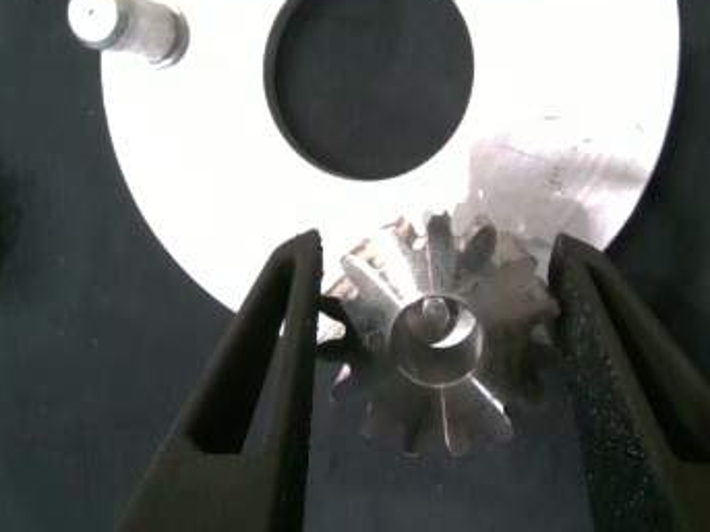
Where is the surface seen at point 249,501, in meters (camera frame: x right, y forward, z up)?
(-0.011, 0.070, -0.025)

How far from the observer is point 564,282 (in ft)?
0.380

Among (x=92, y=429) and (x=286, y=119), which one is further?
(x=92, y=429)

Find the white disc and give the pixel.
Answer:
(193, 174)

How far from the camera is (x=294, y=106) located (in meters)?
0.168

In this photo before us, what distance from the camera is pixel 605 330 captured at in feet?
0.307

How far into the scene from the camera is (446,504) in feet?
0.586

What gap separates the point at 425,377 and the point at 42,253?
5.16 inches

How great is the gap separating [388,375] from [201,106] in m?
0.091

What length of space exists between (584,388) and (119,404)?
14.2cm

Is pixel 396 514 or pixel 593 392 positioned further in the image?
pixel 396 514

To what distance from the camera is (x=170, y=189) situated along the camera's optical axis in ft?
0.568

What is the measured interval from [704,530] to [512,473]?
0.110 metres

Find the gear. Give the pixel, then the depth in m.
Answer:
(429,328), 0.114 m

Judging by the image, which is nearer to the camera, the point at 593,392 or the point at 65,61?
the point at 593,392

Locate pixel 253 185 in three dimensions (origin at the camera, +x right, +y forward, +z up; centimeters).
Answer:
(-2.5, 16.8, 2.0)

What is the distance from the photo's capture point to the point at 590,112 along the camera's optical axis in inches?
5.81

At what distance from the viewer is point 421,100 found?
0.161 meters

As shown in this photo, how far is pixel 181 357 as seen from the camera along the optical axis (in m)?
0.188
